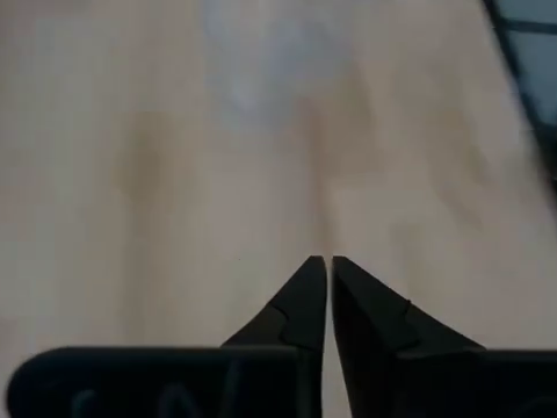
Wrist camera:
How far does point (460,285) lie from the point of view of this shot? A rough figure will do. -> Around 27 cm
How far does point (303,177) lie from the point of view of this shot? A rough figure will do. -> Around 28 cm
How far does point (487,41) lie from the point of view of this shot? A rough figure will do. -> Around 37 cm
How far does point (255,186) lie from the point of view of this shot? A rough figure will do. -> Around 28 cm
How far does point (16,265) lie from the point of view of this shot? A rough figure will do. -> Around 23 cm
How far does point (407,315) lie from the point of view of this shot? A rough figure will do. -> Around 7 cm
